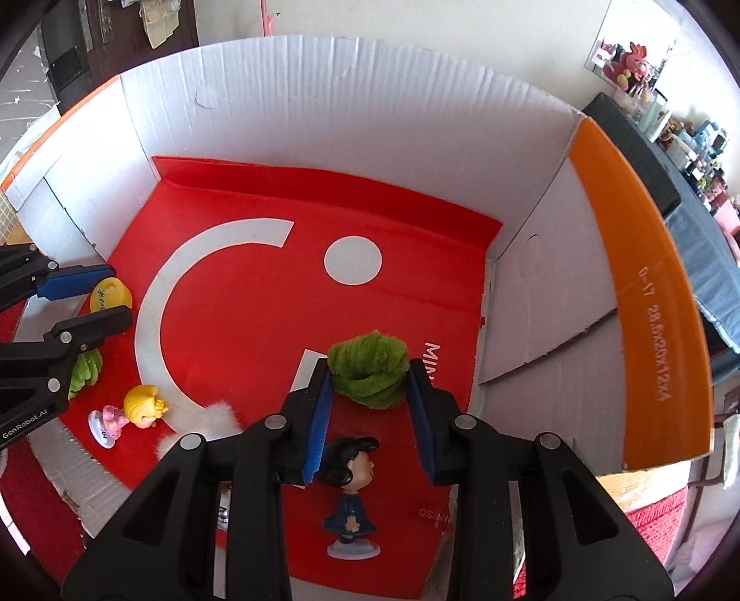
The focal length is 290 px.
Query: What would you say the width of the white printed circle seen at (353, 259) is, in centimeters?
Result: 3.2
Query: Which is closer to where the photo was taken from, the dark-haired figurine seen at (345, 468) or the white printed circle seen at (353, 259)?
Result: dark-haired figurine
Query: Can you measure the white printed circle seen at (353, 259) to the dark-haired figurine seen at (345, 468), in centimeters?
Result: 10.8
